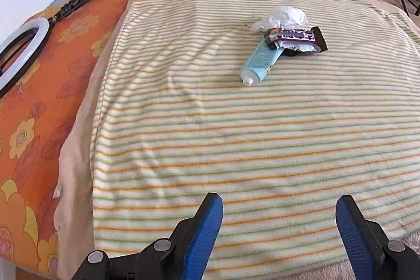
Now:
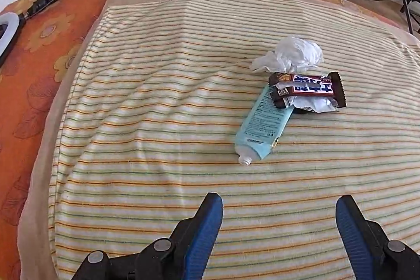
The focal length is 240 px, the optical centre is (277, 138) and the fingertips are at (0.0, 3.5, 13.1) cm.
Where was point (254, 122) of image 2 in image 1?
[254, 59]
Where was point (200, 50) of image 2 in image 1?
[211, 22]
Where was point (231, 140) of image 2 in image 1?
[238, 73]
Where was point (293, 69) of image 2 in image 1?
[282, 26]
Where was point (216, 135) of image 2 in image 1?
[226, 70]
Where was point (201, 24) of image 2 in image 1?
[210, 6]
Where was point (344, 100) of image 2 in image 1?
[326, 45]
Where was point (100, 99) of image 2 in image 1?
[135, 59]
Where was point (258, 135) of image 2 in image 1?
[257, 66]
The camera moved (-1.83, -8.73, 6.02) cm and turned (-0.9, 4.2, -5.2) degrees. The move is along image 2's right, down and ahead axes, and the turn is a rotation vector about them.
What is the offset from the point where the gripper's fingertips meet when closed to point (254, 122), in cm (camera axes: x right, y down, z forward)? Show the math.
In image 1: (254, 59)
Lens distortion: too large to triangulate
Depth: about 20.9 cm
Right of the camera = (x - centre x) * depth / focal length = (254 - 277) * 20.9 / 240 = -2.0 cm
Down from the camera = (y - centre y) * depth / focal length = (122 - 138) * 20.9 / 240 = -1.4 cm
Offset = (right, down, depth) - fingertips = (-2.0, -1.4, 20.9) - (0.0, 3.5, 13.1) = (-2.0, -4.9, 7.8) cm
Between the fingers? no
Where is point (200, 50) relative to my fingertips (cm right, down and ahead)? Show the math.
In image 1: (211, 22)
Lens distortion: too large to triangulate
Depth: about 24.8 cm
Right of the camera: about -8.6 cm
Down from the camera: about -9.9 cm
Offset = (right, down, depth) - fingertips = (-8.6, -9.9, 24.8) - (0.0, 3.5, 13.1) = (-8.6, -13.4, 11.7) cm
Between the fingers? no
